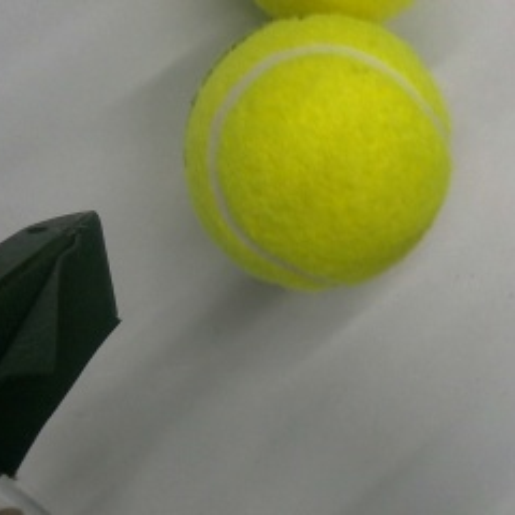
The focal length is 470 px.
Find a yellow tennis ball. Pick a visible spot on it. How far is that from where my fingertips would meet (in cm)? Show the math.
Where the fingertips would meet: pixel (342, 237), depth ≈ 10.8 cm
Yellow tennis ball: pixel (320, 151), depth ≈ 9.3 cm
Forward = object depth - fingertip depth = 9.3 - 10.8 = -1.5 cm
Right of the fingertips ≈ -0.5 cm
Down from the fingertips ≈ -1.7 cm
Total distance = √(forward² + right² + down²) = √((-1.5)² + (-0.5)² + (-1.7)²) = 2.3 cm
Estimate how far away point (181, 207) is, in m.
0.147
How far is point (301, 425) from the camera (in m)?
0.163
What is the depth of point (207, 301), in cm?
15.2
